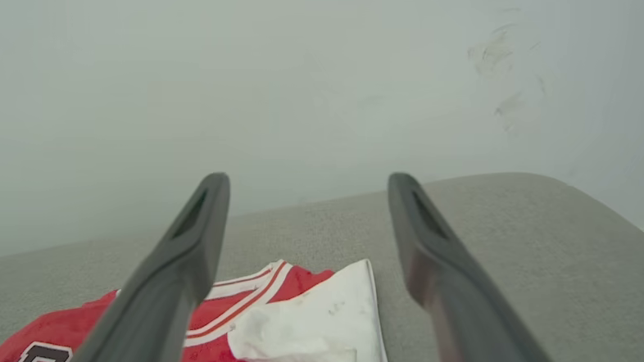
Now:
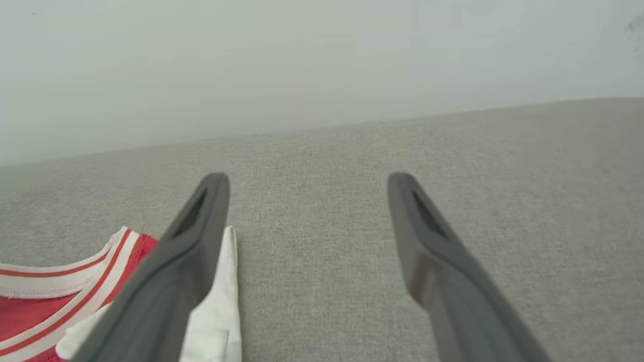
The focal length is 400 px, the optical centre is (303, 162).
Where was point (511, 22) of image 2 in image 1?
[401, 112]
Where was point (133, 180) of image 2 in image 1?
[52, 283]
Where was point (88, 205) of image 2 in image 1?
[5, 312]
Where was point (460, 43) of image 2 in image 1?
[361, 132]
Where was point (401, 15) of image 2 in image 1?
[308, 111]
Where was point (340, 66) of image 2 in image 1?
[258, 156]
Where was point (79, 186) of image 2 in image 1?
out of view
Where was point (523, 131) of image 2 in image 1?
hidden
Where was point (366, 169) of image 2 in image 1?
[270, 257]
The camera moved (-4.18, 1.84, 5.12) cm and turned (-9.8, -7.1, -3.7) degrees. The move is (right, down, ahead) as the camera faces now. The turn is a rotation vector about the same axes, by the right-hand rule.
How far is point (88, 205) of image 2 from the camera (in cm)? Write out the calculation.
Match in image 1: (5, 312)
Lens distortion: too large to triangulate
Estimated depth ≈ 38.0 cm
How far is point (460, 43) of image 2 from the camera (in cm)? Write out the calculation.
Match in image 1: (361, 132)
Lens distortion: small
Corrected for the turn = (361, 132) rotated by (9.8, 7.1, 3.7) degrees = (419, 66)
Disparity in x = 419 - 460 = -41 px
Pixels from centre = 419 - 303 = 116 px
Depth = (focal length · move right - pixels from centre · move ahead) / disparity = (400 · (-4.18) - 116 · 5.12) / (-41) = (-1672 - 593.92) / (-41) = -2265.92 / (-41) = 55.3 cm
